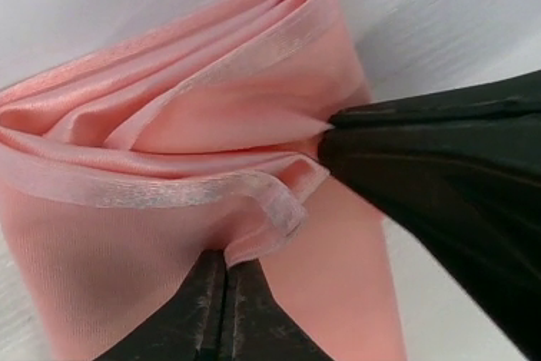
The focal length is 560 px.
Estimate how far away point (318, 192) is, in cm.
16.1
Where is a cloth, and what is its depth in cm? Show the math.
Pixel: (152, 152)
Edge pixels: (7, 240), (326, 172)
Size in pixels = sqrt((326 - 7)**2 + (240 - 172)**2) = 326 px
Real size ~ 8.0 cm
Distance from the camera = focal length * real size / size in pixels = 560 * 8.0 / 326 = 13.7 cm
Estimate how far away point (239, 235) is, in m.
0.141
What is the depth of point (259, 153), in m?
0.136
